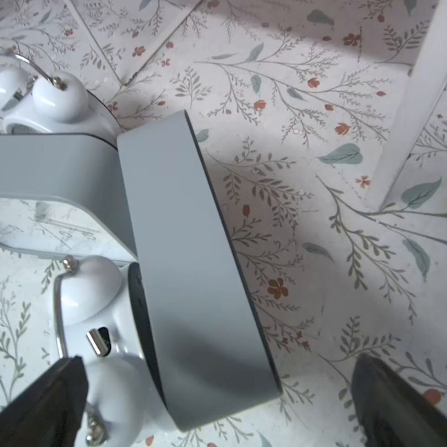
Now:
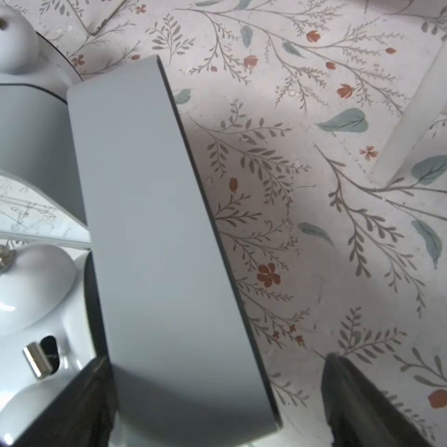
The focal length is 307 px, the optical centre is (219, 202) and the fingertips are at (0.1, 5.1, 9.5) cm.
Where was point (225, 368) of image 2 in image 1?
[240, 352]
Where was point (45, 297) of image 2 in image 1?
[101, 297]
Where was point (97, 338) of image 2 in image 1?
[142, 326]
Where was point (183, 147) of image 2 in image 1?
[205, 178]
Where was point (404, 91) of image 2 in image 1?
[390, 127]
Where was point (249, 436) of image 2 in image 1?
[259, 400]
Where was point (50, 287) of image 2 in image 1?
[104, 289]
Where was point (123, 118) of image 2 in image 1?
[159, 159]
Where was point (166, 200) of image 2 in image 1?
[193, 221]
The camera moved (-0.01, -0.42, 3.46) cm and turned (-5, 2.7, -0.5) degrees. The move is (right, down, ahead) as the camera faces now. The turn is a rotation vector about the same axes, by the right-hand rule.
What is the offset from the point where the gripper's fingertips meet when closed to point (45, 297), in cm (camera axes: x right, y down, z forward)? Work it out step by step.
Same point in image 1: (101, 297)
Lens distortion: small
Corrected for the turn = (101, 297) rotated by (5, -2.7, 0.5) degrees = (86, 269)
Parallax in x = 86 - 45 = 41 px
Pixels from centre = 86 - 219 = -133 px
Depth = (focal length × move right - pixels from centre × move ahead) / parallax = (307 × (-0.01) - (-133) × 3.46) / 41 = (-3.07 - (-460.18)) / 41 = 457.11 / 41 = 11.1 cm
Right of the camera ≈ -6.3 cm
Down from the camera ≈ 3.2 cm
From the fingertips = (right, down, depth) - fingertips = (-6.3, 3.2, 11.1) - (0.1, 5.1, 9.5) = (-6.4, -1.9, 1.6) cm
Between the fingers? no
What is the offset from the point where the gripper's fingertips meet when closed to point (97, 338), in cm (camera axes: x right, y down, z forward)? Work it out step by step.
Same point in image 1: (142, 326)
Lens distortion: small
Corrected for the turn = (142, 326) rotated by (5, -2.7, 0.5) degrees = (128, 296)
Parallax in y = 296 - 338 = -42 px
Pixels from centre = 296 - 202 = 94 px
Depth = (focal length × move down - pixels from centre × move ahead) / parallax = (307 × (-0.42) - 94 × 3.46) / (-42) = (-128.94 - 325.24) / (-42) = -454.18 / (-42) = 10.8 cm
Right of the camera ≈ -4.3 cm
Down from the camera ≈ 4.5 cm
From the fingertips = (right, down, depth) - fingertips = (-4.3, 4.5, 10.8) - (0.1, 5.1, 9.5) = (-4.4, -0.6, 1.3) cm
Between the fingers? maybe
